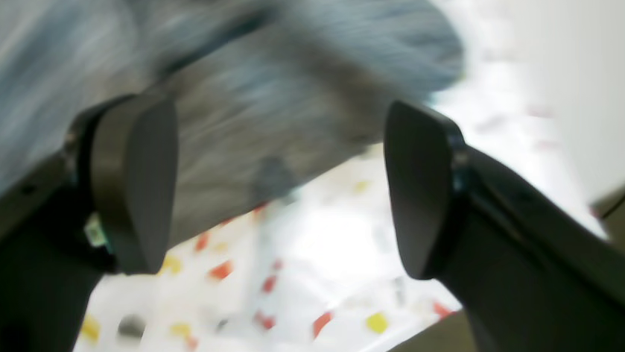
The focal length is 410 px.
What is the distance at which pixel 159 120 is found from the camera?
93 millimetres

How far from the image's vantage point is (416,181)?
0.096 m

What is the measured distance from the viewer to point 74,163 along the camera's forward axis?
0.073 m

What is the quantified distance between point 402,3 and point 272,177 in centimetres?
11.3

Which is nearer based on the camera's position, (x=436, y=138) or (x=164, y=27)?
(x=436, y=138)

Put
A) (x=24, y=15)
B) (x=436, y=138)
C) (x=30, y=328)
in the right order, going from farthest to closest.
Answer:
(x=24, y=15) > (x=436, y=138) > (x=30, y=328)

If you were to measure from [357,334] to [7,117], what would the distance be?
0.714ft

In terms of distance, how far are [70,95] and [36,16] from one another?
0.046 metres

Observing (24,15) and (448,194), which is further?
(24,15)

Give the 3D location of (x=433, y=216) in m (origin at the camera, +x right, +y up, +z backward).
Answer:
(0.025, -0.008, -0.088)

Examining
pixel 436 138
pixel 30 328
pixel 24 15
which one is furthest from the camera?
pixel 24 15

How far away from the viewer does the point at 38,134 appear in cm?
20.4

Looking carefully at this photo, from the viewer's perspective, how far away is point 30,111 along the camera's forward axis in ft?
0.664

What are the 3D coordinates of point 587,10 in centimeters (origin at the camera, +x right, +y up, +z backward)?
(14.4, 8.8, -22.5)

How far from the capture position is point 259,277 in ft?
0.718

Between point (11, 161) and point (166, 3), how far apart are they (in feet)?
0.387

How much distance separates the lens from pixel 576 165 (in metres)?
0.229

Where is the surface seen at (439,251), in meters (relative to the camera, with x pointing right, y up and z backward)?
(0.027, -0.016, -0.089)

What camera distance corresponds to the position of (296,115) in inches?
8.48

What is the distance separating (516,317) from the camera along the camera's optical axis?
71 mm

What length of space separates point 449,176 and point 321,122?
0.140 m

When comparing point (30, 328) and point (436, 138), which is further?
point (436, 138)

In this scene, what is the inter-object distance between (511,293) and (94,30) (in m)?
0.218
